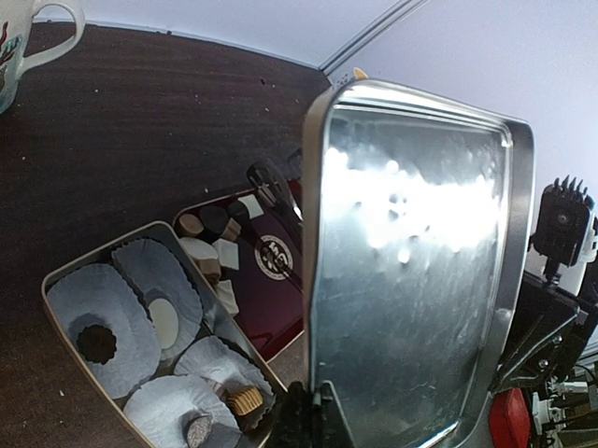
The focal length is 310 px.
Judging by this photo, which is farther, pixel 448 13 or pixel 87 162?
pixel 448 13

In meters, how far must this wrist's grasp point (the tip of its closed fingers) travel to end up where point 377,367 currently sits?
0.040

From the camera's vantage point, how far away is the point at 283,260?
0.375 metres

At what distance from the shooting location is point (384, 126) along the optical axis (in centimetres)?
10.1

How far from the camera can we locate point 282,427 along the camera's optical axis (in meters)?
0.067

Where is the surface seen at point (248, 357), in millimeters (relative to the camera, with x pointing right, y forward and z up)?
(-50, 251, -106)

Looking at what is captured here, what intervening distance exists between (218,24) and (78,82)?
306 mm

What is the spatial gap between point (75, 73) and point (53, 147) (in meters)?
0.112

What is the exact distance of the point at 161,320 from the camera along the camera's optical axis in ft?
0.730

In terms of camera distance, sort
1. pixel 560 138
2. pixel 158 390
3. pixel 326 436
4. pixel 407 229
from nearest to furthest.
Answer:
pixel 326 436 < pixel 407 229 < pixel 158 390 < pixel 560 138

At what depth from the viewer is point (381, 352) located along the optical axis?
12.0cm

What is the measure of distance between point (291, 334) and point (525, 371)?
0.231 m

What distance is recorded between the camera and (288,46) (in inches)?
24.65

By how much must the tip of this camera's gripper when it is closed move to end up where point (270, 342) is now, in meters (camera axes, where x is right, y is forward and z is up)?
(-0.039, 0.218, -0.059)

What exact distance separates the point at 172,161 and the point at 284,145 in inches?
8.22

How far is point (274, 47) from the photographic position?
0.605 metres

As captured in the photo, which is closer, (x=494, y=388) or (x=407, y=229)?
(x=407, y=229)

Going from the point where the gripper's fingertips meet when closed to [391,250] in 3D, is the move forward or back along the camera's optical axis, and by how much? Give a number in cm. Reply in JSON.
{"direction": "forward", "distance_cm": 1.9}

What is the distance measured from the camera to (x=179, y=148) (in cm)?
33.3

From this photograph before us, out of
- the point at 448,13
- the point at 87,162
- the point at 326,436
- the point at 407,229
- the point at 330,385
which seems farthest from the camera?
the point at 448,13

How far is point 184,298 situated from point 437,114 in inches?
9.01

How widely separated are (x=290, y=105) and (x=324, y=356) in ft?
1.751

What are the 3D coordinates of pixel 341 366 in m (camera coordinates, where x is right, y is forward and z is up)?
(0.013, 0.112, -0.050)

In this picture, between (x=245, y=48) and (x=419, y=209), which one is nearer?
(x=419, y=209)

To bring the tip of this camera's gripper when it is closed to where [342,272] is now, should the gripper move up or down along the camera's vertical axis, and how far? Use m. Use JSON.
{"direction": "up", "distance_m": 0.040}

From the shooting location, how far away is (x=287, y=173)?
0.458 meters

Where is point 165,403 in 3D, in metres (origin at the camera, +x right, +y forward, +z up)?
(-0.112, 0.208, -0.135)
